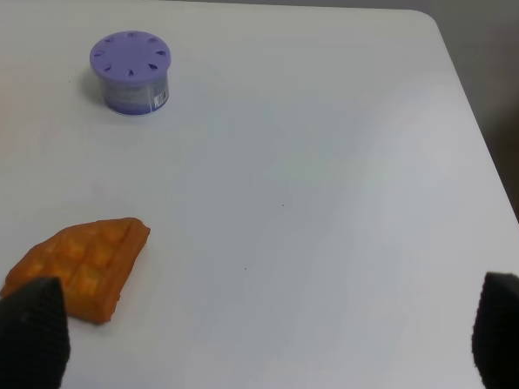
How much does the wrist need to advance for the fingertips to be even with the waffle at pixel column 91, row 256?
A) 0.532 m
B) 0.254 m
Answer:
B)
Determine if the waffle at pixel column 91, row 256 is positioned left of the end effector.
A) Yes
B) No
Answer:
A)
